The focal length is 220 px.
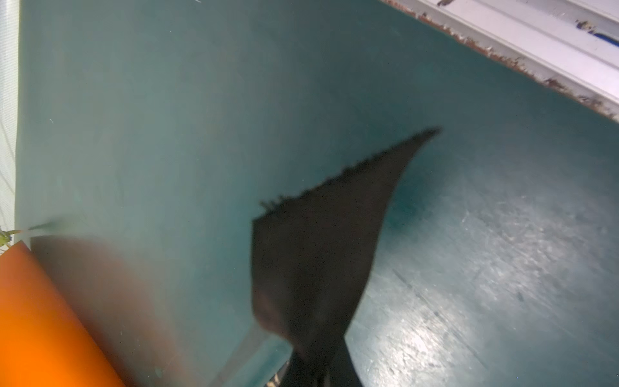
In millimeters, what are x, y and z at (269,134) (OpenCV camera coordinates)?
(-30, -34, 143)

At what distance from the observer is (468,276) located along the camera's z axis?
106 millimetres

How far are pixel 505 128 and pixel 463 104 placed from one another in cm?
1.9

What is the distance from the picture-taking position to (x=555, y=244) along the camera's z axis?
9.1cm

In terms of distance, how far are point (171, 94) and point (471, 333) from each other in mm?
250

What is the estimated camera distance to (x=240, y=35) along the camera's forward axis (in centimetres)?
14.3

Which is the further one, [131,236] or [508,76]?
[131,236]

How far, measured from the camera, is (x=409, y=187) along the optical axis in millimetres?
112

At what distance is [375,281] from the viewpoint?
12.6 centimetres

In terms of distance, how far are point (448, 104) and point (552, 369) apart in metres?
0.12

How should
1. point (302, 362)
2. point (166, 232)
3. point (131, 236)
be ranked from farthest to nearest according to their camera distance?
point (131, 236), point (166, 232), point (302, 362)

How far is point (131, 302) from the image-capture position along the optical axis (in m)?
0.25

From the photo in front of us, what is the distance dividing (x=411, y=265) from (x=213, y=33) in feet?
0.62

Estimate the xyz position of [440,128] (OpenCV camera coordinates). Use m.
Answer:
(0.059, -0.027, 0.103)

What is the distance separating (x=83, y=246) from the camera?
0.922ft

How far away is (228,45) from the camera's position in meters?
0.15

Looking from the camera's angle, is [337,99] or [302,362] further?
[337,99]

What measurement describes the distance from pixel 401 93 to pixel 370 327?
0.12m

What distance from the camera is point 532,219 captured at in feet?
0.31

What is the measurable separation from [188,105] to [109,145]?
0.418 ft

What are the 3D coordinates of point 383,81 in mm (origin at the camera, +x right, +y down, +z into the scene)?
(35, -52, 111)

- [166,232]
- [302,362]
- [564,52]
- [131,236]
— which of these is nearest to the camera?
[302,362]
